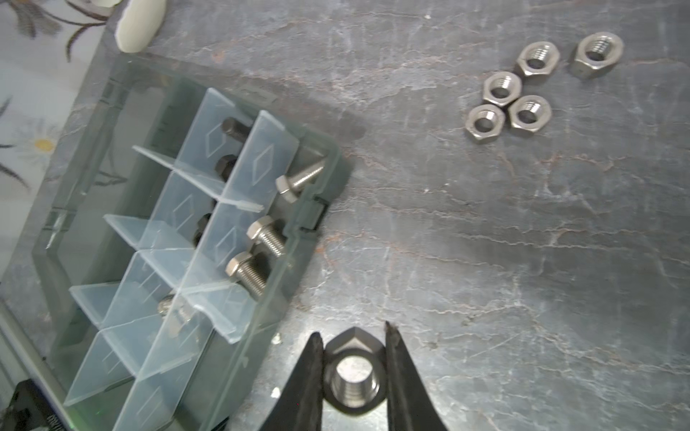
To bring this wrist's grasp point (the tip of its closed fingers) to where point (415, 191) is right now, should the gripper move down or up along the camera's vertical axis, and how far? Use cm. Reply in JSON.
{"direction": "up", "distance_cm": 6.2}

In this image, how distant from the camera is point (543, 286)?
161 mm

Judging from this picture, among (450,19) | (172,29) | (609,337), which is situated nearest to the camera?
(609,337)

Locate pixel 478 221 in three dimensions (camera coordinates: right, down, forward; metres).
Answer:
(0.092, 0.011, 0.179)

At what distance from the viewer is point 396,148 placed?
207mm

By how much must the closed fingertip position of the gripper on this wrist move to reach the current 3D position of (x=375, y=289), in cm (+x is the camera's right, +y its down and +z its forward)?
(1.9, 1.2, 10.2)

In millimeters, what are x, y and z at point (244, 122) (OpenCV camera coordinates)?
(-104, -75, 233)

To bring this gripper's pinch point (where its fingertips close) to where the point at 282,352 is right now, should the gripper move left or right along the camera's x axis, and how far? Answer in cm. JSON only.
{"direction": "left", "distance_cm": 6.1}

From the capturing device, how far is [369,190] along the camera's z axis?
20.9 centimetres

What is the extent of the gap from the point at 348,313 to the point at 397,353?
13.1cm

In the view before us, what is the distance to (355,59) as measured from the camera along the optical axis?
0.764 feet

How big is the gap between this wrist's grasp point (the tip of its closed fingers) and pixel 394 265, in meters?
0.10

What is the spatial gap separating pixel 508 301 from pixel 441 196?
8.1cm

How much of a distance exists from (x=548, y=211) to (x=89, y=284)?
0.41 metres

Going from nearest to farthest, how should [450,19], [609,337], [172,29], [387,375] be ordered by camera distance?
[387,375], [609,337], [450,19], [172,29]

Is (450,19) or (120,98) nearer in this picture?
(450,19)

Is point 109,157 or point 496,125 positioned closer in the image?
point 496,125

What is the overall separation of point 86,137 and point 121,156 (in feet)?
0.26

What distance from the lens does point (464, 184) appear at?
18.6 centimetres

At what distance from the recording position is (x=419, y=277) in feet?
0.61

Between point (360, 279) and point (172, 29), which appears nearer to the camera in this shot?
point (360, 279)

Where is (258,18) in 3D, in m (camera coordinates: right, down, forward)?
(-0.110, -0.205, 0.284)

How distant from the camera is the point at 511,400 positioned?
0.16m

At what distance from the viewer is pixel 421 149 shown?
0.657ft

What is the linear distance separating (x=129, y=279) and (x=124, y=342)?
49 mm

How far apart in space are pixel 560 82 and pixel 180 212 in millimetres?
326

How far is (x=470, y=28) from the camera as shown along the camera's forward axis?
20.2 cm
